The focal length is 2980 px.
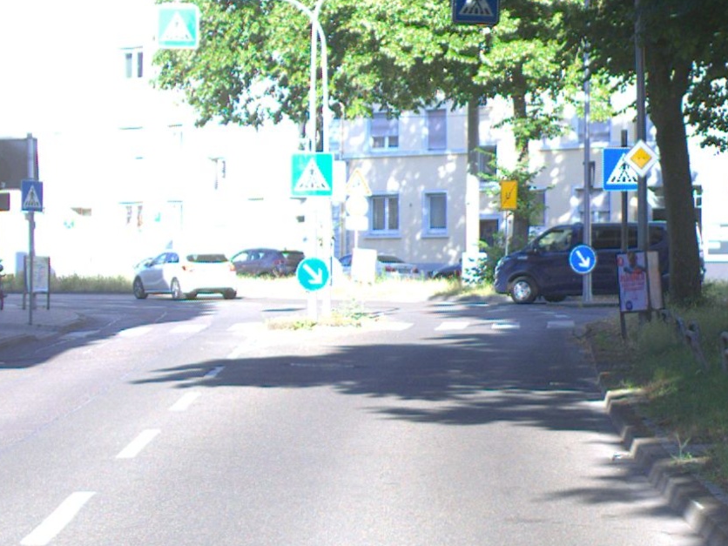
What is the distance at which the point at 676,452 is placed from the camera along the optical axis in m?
19.9

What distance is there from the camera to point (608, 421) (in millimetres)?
24874

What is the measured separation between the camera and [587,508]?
1668cm

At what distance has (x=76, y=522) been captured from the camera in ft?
50.3

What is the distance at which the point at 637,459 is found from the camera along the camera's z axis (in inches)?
809

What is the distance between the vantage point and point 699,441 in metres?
20.6

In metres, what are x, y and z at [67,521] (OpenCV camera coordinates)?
(-1.53, 1.27, 15.40)

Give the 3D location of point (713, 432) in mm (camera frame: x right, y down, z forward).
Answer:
(2491, 1129, 21201)

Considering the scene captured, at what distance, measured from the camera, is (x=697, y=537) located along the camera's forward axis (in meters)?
15.2

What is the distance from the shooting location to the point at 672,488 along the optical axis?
18.1 m

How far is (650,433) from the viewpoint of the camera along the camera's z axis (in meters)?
23.2
